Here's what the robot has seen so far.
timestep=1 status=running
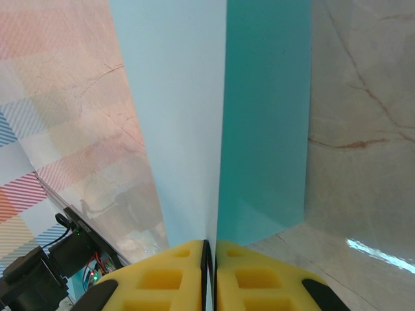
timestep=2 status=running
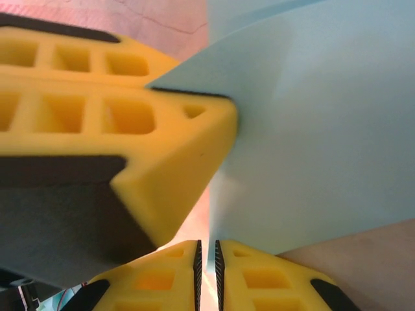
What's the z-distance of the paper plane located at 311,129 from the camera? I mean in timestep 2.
5.9 centimeters
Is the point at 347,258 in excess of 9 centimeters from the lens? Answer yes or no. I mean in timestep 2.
No
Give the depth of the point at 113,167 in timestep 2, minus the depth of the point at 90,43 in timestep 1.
-10.2 centimeters
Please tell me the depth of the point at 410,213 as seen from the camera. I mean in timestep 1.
6.9 centimeters
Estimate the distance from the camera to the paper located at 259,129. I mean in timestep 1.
8.2 centimeters
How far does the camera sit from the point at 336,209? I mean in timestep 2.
6.0 centimeters
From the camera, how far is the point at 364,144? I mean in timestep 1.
6.8 centimeters
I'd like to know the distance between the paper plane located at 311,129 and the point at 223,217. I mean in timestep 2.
4.5 centimeters
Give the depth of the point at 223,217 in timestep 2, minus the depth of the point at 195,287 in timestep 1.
3.1 centimeters
